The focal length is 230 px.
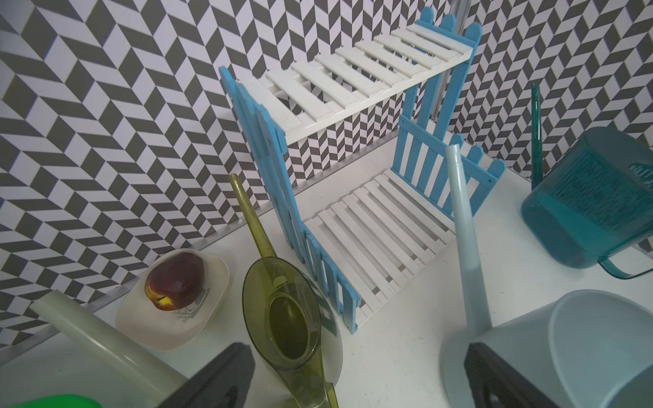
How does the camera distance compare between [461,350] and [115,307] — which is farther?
[115,307]

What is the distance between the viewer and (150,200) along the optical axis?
382mm

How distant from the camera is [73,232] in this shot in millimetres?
337

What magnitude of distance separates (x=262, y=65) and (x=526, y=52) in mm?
578

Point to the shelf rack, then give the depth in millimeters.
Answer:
(371,226), 476 millimeters

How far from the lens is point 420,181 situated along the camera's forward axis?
0.51 m

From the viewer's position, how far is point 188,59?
0.30 meters

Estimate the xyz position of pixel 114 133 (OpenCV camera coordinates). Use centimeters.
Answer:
(-29.9, -9.8, 30.4)

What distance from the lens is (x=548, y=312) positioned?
19.0 centimetres

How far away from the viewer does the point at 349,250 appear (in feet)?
1.46

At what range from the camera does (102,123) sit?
0.954ft

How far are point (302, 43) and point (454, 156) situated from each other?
305 millimetres

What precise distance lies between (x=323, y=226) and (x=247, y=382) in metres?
0.39

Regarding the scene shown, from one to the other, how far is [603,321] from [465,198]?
145 mm

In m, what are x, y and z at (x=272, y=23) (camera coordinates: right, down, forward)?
(-0.099, -0.262, 0.338)

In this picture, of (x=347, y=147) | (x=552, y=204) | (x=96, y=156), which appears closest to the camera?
(x=96, y=156)

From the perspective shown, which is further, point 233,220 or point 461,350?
point 233,220

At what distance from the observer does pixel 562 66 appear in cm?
47.4
